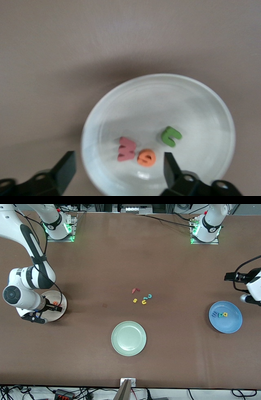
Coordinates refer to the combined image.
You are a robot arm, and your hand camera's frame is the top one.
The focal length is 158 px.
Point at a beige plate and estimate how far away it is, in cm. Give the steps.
Location: (163, 94)
Endpoints: (81, 150), (232, 118)
Size in pixels = √((232 − 81)² + (150 − 118)²) = 154 px
Actual size ≈ 19.6 cm
Depth = focal length × actual size ÷ size in pixels = 158 × 19.6 ÷ 154 = 20.1 cm
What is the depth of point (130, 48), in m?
0.20
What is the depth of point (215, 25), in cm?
19.3
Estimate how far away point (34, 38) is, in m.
0.19
